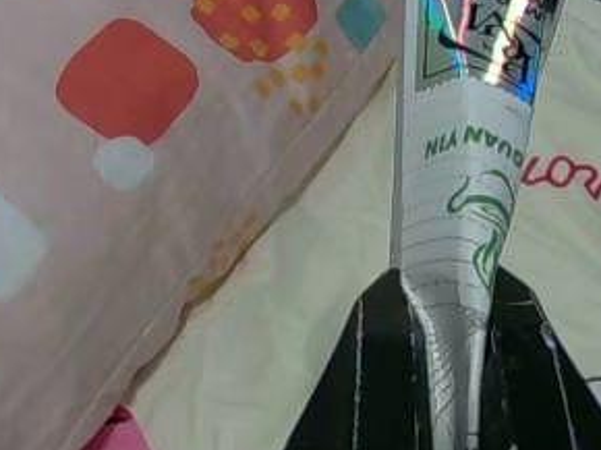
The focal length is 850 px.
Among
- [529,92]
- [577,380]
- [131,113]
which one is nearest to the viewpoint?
[577,380]

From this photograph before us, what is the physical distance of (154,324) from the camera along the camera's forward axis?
367mm

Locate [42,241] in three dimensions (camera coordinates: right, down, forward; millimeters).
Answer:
(-95, 6, 331)

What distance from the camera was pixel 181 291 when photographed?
1.242 ft

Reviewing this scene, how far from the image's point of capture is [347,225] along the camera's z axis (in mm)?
442

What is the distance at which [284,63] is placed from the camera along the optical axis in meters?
0.43

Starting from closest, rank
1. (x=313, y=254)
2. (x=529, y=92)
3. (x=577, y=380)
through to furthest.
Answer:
(x=577, y=380)
(x=529, y=92)
(x=313, y=254)

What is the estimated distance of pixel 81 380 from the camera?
336 mm

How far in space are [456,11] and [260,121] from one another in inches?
11.94

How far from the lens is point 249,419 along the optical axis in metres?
0.38

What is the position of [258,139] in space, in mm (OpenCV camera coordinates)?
(-19, -40, 409)

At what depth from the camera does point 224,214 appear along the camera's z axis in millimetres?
394

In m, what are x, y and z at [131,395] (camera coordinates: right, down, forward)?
(-0.073, 0.074, 0.383)

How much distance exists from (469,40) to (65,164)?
26.2 centimetres

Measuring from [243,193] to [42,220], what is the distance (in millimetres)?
100

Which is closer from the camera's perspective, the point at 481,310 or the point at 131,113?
the point at 481,310

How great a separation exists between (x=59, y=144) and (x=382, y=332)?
0.28 m

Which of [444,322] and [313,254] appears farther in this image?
[313,254]

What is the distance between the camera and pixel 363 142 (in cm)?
47.7

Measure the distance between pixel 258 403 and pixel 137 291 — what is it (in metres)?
0.07

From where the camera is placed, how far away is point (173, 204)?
370 millimetres

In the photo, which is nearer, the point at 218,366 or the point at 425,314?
the point at 425,314

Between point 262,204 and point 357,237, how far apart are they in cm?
5.4
